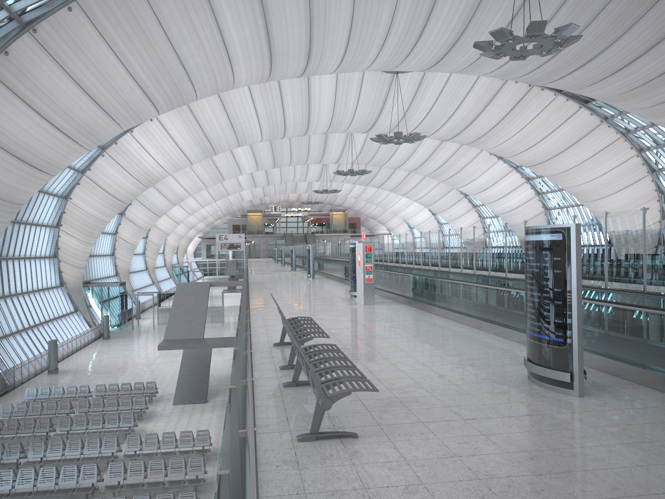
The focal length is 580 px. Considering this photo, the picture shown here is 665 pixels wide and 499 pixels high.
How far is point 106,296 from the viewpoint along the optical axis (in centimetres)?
4945

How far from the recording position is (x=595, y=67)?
31320 millimetres

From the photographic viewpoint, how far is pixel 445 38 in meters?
28.9

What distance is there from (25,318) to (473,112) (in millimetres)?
35247

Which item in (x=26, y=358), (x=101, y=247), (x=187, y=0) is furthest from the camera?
(x=101, y=247)

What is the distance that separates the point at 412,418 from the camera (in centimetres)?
559

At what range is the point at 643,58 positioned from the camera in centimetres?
2989

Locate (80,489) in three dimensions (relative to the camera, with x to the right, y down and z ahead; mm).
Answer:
(-6663, 6353, 15248)

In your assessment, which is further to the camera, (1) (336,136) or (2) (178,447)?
(1) (336,136)

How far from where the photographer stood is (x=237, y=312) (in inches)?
2428

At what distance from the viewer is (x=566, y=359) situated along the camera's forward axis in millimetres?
6318

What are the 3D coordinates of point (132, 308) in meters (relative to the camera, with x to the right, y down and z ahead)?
(-17.25, 5.13, 49.75)

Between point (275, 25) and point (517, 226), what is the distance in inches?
678

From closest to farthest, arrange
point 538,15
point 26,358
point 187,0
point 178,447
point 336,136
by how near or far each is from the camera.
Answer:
point 178,447
point 187,0
point 538,15
point 26,358
point 336,136

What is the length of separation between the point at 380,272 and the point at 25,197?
62.9 feet

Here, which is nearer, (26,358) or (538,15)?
(538,15)

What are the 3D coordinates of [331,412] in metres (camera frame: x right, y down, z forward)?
(-0.01, 1.65, 5.85)

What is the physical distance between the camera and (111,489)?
15.2 metres

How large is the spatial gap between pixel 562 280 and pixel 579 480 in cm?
276

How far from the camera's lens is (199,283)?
30089 mm

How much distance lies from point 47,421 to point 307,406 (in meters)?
17.8

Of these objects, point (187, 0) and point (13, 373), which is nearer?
point (187, 0)

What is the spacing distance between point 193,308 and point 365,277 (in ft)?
43.0
